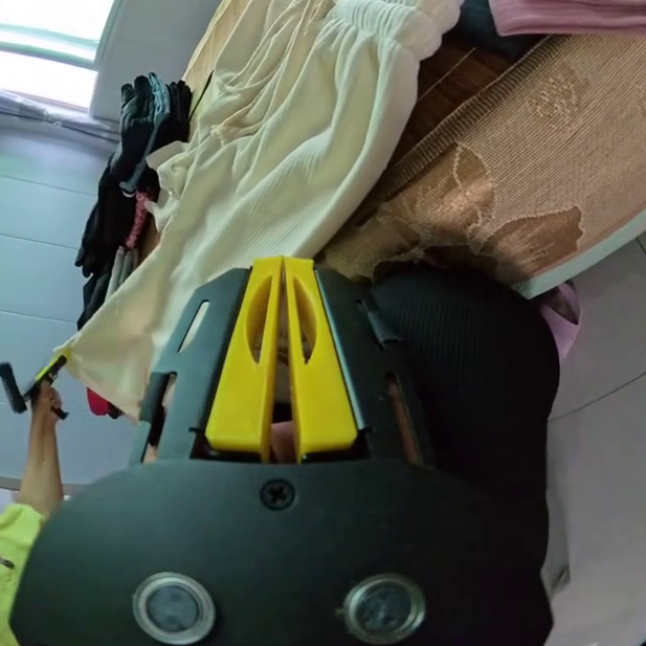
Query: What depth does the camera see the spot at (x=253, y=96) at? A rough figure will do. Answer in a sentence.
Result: In this image, the depth of the spot at (x=253, y=96) is roughly 0.34 m.
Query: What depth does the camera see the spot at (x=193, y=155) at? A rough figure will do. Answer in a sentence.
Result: In this image, the depth of the spot at (x=193, y=155) is roughly 0.49 m.
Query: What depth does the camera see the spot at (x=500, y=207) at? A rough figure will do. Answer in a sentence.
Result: In this image, the depth of the spot at (x=500, y=207) is roughly 0.20 m.
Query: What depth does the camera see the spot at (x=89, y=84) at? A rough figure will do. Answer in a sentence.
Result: In this image, the depth of the spot at (x=89, y=84) is roughly 1.59 m.
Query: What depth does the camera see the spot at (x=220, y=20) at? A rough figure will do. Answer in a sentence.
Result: In this image, the depth of the spot at (x=220, y=20) is roughly 0.86 m.
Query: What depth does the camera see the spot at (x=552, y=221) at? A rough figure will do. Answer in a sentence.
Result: In this image, the depth of the spot at (x=552, y=221) is roughly 0.20 m.
